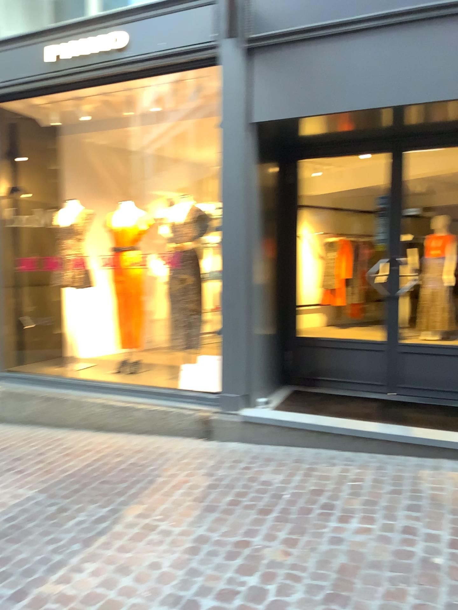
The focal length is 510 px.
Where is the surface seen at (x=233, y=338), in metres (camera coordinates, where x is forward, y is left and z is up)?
(4.00, -0.05, -0.32)

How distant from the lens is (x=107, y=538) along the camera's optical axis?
2.60 m

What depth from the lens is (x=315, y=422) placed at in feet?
12.0

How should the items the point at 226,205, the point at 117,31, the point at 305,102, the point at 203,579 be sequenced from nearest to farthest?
the point at 203,579
the point at 305,102
the point at 226,205
the point at 117,31

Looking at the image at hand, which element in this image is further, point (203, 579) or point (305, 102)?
point (305, 102)

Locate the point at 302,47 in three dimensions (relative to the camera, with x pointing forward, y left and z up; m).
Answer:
(3.69, -0.55, 1.83)

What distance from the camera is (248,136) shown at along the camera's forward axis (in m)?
3.89

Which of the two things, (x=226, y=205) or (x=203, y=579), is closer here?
(x=203, y=579)

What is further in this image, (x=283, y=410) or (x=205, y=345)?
(x=205, y=345)

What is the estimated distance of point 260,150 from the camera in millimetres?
4082

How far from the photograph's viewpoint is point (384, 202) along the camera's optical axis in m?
4.48

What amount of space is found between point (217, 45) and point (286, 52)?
0.57 m

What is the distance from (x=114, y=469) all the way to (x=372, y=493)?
1.75 metres

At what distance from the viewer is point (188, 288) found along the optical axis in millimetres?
4738

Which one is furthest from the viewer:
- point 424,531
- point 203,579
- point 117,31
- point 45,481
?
point 117,31

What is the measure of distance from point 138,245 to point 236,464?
2340 millimetres

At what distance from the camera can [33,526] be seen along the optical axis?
278 cm

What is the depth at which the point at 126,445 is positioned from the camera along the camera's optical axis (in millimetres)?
4008

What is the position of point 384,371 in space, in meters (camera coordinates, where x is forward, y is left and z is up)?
(4.50, -1.39, -0.65)

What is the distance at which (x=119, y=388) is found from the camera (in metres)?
4.73

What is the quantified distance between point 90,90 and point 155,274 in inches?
70.0

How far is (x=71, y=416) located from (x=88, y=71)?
10.2 feet

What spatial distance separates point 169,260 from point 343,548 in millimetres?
3024
